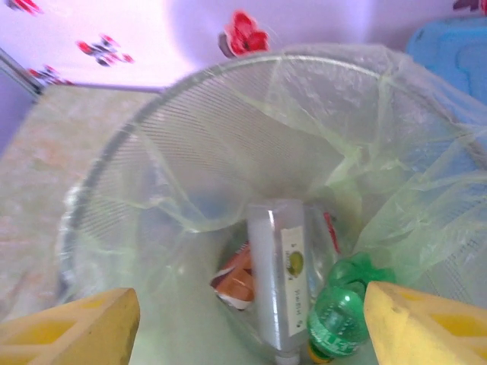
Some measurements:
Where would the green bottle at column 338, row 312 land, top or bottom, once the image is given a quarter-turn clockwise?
Bottom
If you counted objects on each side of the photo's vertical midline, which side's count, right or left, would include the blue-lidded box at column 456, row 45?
Right
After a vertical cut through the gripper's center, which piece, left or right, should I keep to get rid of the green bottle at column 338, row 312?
Left
